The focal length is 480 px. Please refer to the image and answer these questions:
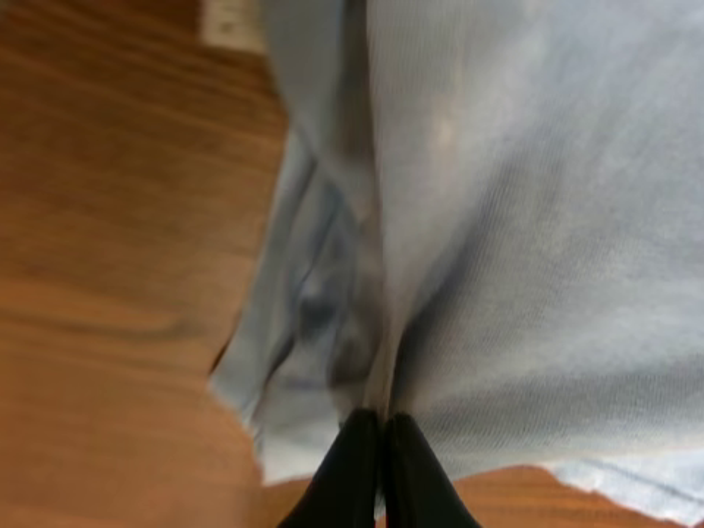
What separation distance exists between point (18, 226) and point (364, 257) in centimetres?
9.9

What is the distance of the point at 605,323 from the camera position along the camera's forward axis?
0.482 ft

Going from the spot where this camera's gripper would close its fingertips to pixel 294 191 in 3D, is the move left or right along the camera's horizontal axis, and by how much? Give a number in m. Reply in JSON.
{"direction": "left", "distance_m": 0.021}

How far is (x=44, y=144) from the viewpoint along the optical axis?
0.129 metres

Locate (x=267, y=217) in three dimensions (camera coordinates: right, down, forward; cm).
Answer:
(-2.4, -1.3, 13.7)

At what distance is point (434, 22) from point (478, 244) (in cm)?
5.9

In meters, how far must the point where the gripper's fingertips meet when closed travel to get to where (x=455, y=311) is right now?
0.058

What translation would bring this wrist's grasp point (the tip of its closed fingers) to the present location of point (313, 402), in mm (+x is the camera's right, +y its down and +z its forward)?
(-19, 14, 70)

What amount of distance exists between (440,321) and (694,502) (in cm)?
15.3

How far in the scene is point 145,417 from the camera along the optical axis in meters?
0.178

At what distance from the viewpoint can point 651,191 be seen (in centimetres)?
12.8

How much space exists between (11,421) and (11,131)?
0.112 metres

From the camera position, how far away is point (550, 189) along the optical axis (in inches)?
5.03

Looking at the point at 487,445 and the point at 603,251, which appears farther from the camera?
the point at 487,445

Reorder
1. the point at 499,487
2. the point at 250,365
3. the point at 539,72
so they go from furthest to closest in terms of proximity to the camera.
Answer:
the point at 499,487, the point at 250,365, the point at 539,72

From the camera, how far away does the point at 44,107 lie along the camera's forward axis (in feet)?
0.407

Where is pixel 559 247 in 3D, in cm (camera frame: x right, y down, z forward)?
(6.0, -0.5, 13.5)

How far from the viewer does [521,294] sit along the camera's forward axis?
5.54 inches

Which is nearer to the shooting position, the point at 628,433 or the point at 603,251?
the point at 603,251

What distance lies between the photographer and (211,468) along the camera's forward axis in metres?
0.192

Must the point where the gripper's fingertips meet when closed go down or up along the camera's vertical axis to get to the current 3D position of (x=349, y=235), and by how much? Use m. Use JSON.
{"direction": "up", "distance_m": 0.042}

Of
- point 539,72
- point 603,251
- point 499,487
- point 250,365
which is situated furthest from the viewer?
point 499,487

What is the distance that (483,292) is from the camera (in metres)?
0.140

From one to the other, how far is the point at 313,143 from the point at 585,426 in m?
0.135

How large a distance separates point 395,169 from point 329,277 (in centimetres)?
3.9

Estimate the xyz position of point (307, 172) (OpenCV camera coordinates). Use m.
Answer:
(-0.012, -0.025, 0.129)

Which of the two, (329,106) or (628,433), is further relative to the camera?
(628,433)
